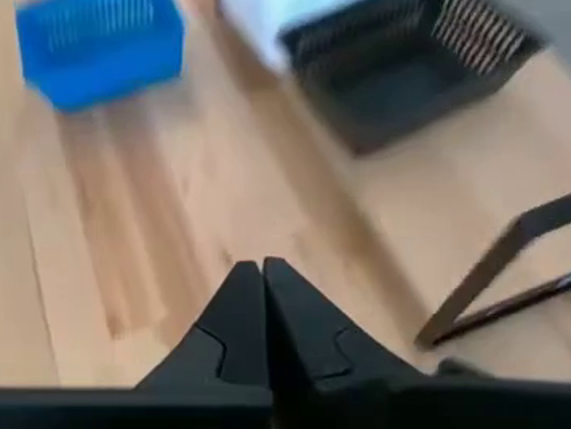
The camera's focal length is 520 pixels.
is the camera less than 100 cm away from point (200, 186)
yes

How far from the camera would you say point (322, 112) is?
It's roughly 40.6 cm from the lens.

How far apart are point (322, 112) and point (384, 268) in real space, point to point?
Approximately 12.6 cm.

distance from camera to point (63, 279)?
39.3 cm or so.

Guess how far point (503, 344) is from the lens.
37.5 cm from the camera.

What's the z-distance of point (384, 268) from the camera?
Roughly 40.4 cm.

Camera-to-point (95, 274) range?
39.6 cm.

